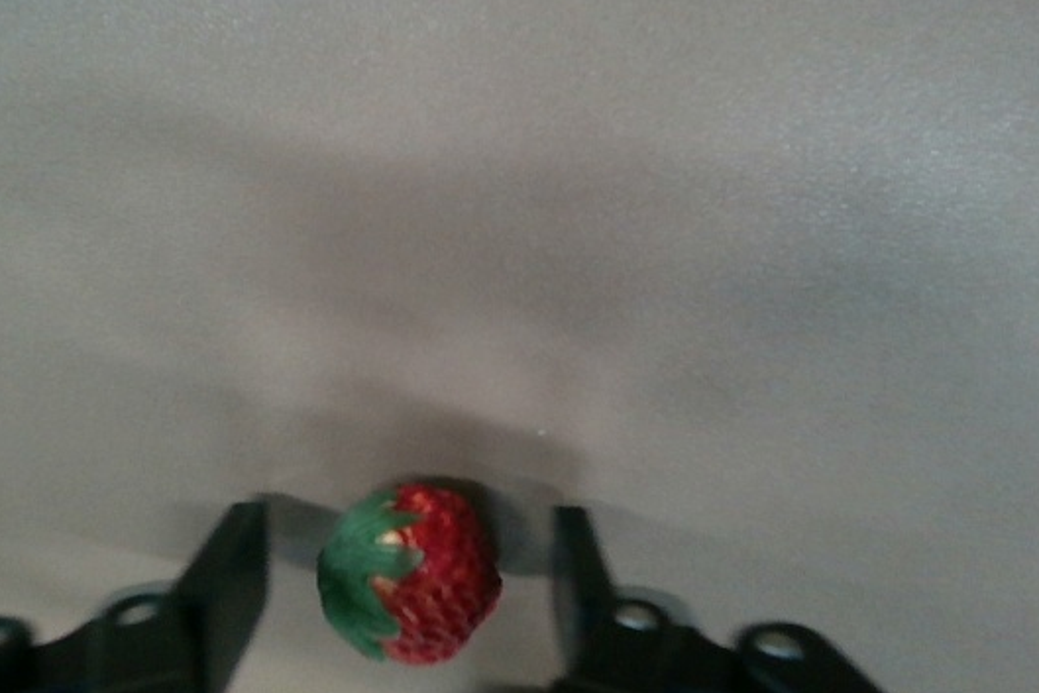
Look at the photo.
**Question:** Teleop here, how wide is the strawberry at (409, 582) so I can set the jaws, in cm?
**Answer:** Roughly 3.0 cm.

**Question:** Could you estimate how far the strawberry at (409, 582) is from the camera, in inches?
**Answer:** Roughly 5.0 in.

